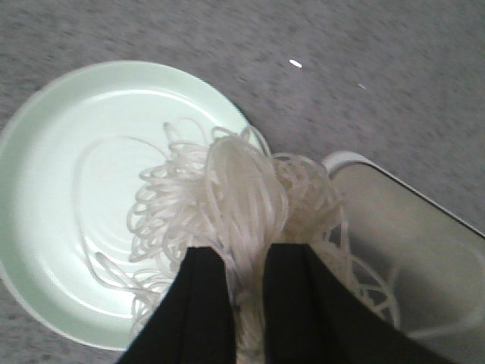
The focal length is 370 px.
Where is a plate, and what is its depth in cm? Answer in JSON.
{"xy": [81, 117], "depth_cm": 27.2}
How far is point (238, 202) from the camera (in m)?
0.133
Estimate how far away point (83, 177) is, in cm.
26.4
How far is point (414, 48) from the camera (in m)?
0.292
